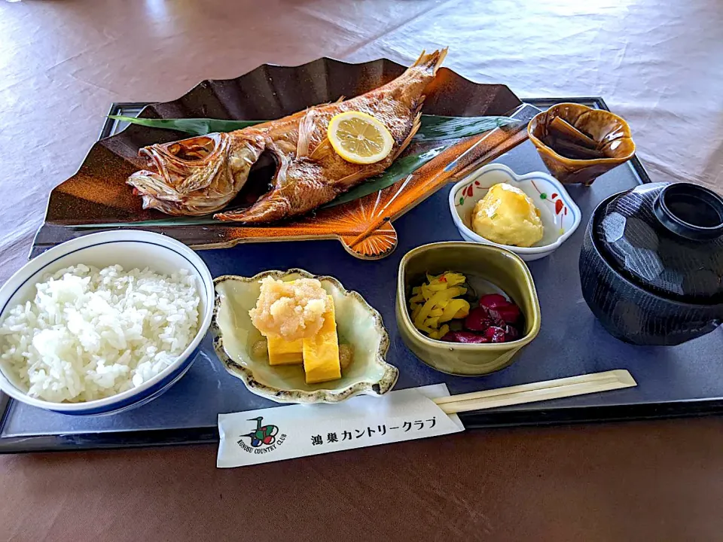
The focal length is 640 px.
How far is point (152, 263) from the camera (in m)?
0.35
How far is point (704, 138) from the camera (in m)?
0.52
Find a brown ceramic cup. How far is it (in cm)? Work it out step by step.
Location: (591, 126)
Edge pixels: (529, 136), (634, 147)
Size in pixels = sqrt((634 - 529)**2 + (147 - 136)**2) = 106 px
Actual size ~ 6.9 cm
Distance = focal length * actual size / size in pixels = 640 * 6.9 / 106 = 41.7 cm
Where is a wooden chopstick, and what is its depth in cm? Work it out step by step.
Location: (538, 391)
Edge pixels: (438, 405), (633, 378)
Size in pixels = sqrt((633 - 438)**2 + (405 - 378)**2) = 197 px
Actual size ~ 10.0 cm
Distance = focal length * actual size / size in pixels = 640 * 10.0 / 197 = 32.5 cm
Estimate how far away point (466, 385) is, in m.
0.33
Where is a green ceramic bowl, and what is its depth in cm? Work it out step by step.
Location: (483, 281)
Edge pixels: (431, 245), (506, 365)
Size in pixels = sqrt((506 - 431)**2 + (365 - 245)**2) = 142 px
Actual size ~ 7.6 cm
Distance = focal length * actual size / size in pixels = 640 * 7.6 / 142 = 34.3 cm
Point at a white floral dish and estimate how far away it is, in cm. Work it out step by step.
Location: (535, 189)
Edge pixels: (449, 192), (579, 220)
Size in pixels = sqrt((579 - 449)**2 + (220 - 192)**2) = 133 px
Actual size ~ 8.3 cm
Distance = focal length * actual size / size in pixels = 640 * 8.3 / 133 = 39.9 cm
